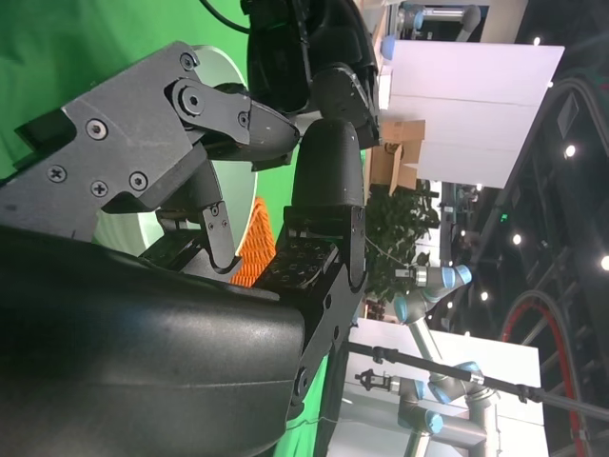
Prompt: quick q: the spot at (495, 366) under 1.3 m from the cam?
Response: no

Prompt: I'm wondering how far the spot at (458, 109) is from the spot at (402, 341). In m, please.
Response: 1.530 m

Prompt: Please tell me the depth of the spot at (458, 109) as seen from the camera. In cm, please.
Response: 241.6 cm

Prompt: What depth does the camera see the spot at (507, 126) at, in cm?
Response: 242.9 cm

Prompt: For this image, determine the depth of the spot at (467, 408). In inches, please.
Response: 64.9 in

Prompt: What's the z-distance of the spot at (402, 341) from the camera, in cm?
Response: 202.3 cm

